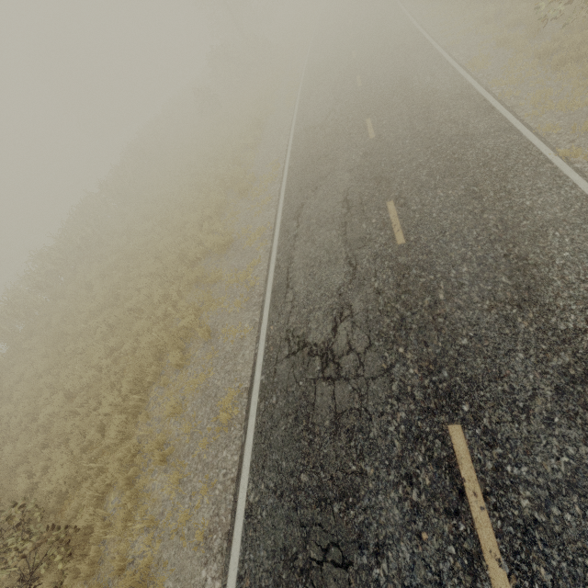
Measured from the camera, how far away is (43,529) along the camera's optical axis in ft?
20.7

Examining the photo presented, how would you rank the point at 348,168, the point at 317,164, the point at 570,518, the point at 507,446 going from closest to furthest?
the point at 570,518, the point at 507,446, the point at 348,168, the point at 317,164

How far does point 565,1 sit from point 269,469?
18.4 m

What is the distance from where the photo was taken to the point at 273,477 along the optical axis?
16.7 feet

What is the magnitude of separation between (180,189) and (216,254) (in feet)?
25.6

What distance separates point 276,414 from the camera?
228 inches

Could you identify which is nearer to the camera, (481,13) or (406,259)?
(406,259)

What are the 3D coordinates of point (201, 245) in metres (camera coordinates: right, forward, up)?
(-3.56, 11.33, 1.86)

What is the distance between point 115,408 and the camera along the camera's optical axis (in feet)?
25.4

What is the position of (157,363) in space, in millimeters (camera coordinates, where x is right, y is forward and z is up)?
(-3890, 8383, -1978)

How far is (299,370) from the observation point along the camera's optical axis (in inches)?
241

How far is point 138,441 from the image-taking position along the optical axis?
717 cm

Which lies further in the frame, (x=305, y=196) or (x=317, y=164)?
(x=317, y=164)

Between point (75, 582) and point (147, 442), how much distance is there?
2.45 metres

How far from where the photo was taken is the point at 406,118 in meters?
10.5

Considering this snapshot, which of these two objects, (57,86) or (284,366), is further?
(57,86)

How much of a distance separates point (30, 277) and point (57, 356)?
753 centimetres

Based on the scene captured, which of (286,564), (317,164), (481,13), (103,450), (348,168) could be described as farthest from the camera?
(481,13)

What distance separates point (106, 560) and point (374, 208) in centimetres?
990

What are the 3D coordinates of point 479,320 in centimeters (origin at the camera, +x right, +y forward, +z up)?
(323, 513, -46)

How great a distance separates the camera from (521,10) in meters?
11.7

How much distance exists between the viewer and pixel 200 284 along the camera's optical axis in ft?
33.6
